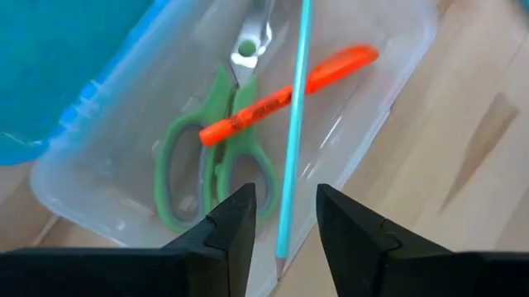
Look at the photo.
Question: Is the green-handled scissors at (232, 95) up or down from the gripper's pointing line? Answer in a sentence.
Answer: The gripper should go up.

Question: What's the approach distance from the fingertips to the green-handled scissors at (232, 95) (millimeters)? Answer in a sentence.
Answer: The green-handled scissors at (232, 95) are 77 mm ahead.

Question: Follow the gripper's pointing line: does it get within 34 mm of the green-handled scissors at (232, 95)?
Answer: no

